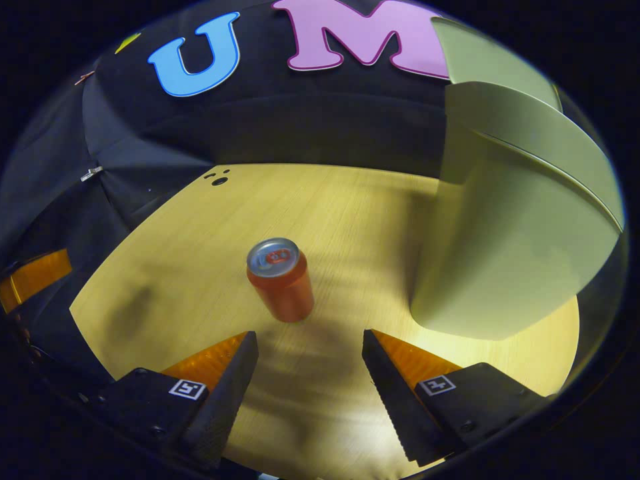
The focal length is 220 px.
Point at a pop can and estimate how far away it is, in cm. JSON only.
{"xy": [281, 280], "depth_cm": 19.5}
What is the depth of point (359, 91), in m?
0.328
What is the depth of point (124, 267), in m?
0.433
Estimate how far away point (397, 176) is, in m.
0.504
